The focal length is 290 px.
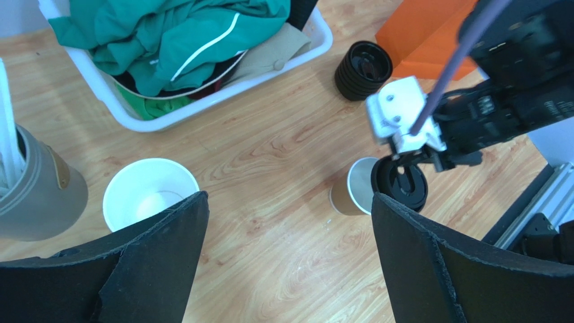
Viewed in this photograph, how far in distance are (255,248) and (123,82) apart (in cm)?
29.1

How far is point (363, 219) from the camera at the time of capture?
51.0 centimetres

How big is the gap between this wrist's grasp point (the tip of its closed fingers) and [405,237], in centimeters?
6.2

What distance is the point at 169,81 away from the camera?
34.9 centimetres

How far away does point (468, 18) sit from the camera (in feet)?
0.72

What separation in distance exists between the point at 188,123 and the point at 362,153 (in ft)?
1.03

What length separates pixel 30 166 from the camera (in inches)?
10.11

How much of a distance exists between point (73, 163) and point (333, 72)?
47.0cm

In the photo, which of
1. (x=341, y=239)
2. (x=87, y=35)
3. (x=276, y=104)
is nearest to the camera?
(x=87, y=35)

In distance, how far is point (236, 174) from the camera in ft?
1.53

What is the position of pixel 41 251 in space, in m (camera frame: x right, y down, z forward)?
(-0.312, 0.109, 0.360)

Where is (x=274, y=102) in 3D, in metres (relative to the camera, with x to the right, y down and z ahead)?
(-0.030, -0.111, 0.526)

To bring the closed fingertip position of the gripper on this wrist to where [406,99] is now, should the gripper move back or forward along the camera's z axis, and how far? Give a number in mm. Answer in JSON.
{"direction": "forward", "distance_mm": 90}

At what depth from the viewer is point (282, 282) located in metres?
0.44

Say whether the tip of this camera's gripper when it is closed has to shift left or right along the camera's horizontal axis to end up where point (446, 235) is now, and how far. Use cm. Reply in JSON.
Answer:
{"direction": "right", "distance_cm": 4.9}

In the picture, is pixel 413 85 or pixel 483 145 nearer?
pixel 413 85

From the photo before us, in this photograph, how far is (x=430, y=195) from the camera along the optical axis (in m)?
0.57

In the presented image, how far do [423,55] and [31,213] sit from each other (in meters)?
0.65

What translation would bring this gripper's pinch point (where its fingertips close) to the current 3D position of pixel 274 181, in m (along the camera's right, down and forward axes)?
(-0.027, 0.009, 0.332)

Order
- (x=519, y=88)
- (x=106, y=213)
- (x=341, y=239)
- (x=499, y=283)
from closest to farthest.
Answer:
(x=499, y=283), (x=519, y=88), (x=106, y=213), (x=341, y=239)

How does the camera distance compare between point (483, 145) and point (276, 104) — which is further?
point (276, 104)

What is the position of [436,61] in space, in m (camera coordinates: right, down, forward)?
(0.298, -0.212, 0.595)

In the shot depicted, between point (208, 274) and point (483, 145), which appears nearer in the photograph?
point (483, 145)

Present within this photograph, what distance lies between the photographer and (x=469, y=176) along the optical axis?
61.8 cm

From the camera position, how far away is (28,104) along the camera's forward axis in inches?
15.95

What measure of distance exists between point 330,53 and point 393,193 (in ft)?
1.17
